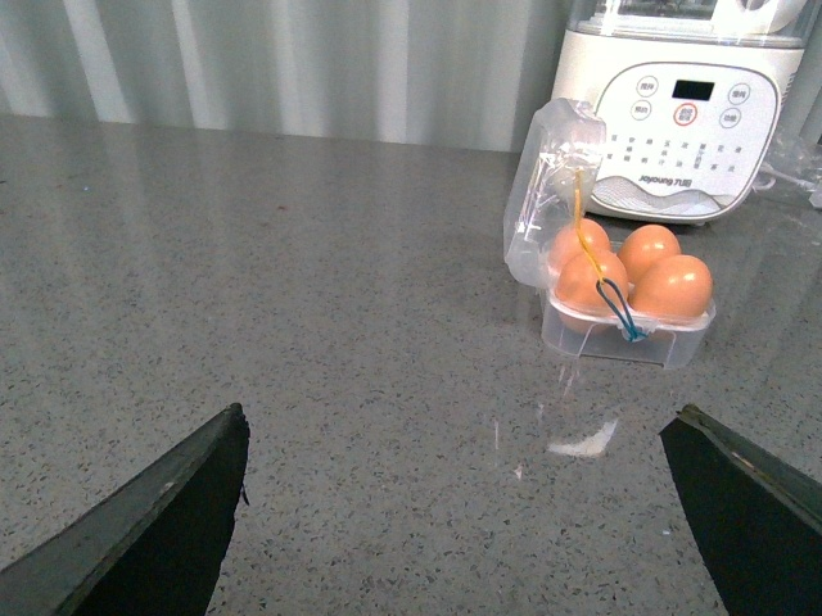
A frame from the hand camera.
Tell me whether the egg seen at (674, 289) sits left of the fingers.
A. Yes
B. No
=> B
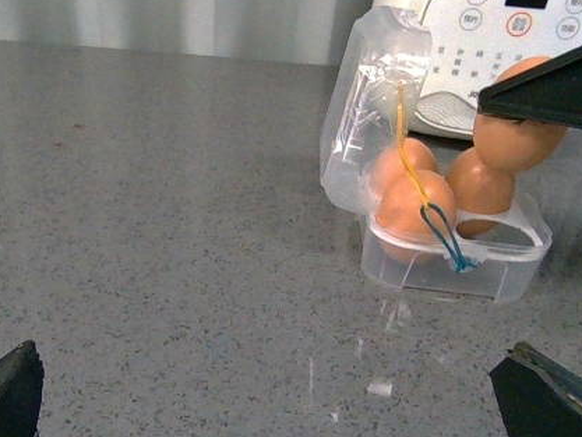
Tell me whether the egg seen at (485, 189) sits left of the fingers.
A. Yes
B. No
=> B
